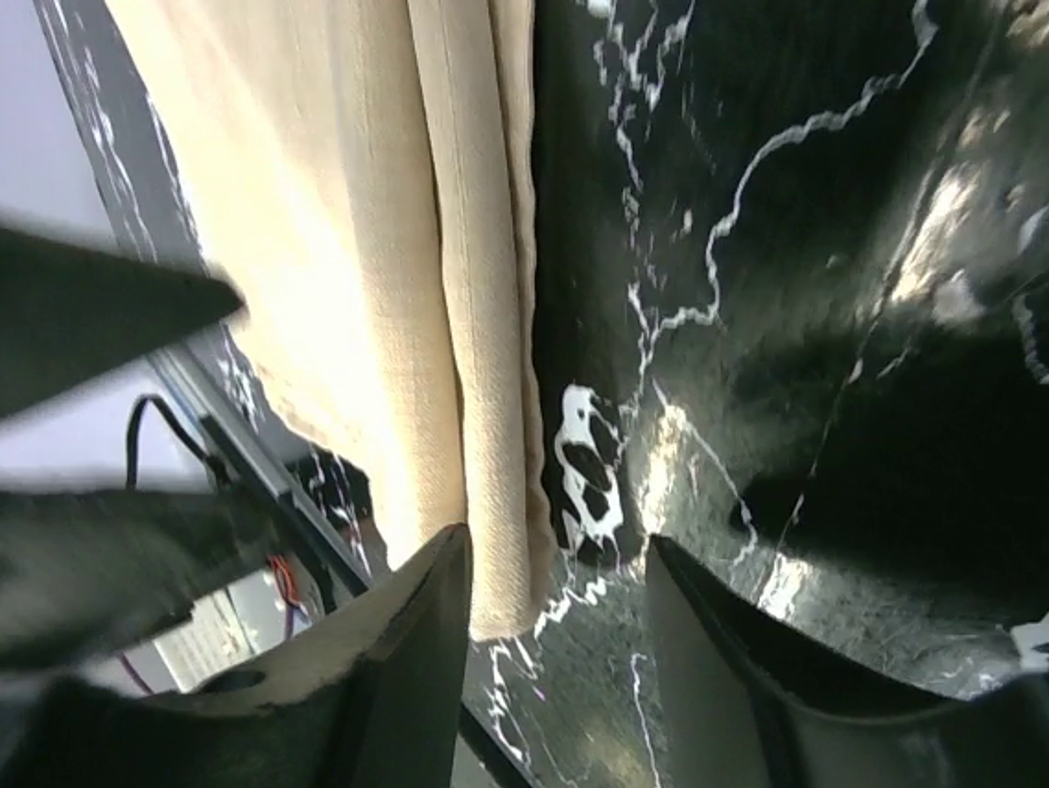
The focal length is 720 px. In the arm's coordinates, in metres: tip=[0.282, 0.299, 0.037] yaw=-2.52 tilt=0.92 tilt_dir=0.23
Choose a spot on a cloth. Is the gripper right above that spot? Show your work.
Cloth: pixel (351, 137)
Going straight down, the gripper lands at: (645, 495)
Error right in the picture ≈ -0.059 m
Error up in the picture ≈ 0.073 m
Picture right, in the arm's axes = (cos(yaw), sin(yaw)) = (cos(-2.52), sin(-2.52)) = (-0.813, -0.582)
Picture up, in the arm's axes = (-sin(yaw), cos(yaw)) = (0.582, -0.813)
Move = error right * picture right + error up * picture up = -0.059 * (-0.813, -0.582) + 0.073 * (0.582, -0.813) = (0.090, -0.025) m
Target = tip + move = (0.282, 0.299) + (0.090, -0.025) = (0.372, 0.274) m
Distance to move = sqrt(0.090^2 + (-0.025)^2) = 0.093 m
Lined up (within 0.02 m)? 0.093 >= 0.02, so no
